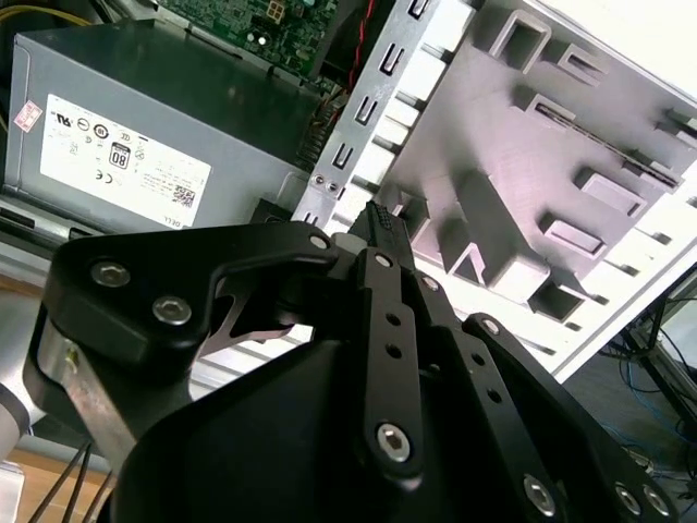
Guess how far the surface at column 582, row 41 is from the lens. About 30.4 centimetres from the camera.
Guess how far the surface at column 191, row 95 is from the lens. About 21.6 centimetres from the camera.
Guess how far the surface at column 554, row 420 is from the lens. About 9.6 centimetres from the camera.
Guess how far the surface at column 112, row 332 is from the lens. About 7.1 centimetres from the camera.
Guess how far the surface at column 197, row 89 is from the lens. About 22.6 centimetres from the camera.
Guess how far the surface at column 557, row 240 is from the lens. About 37.6 centimetres from the camera.
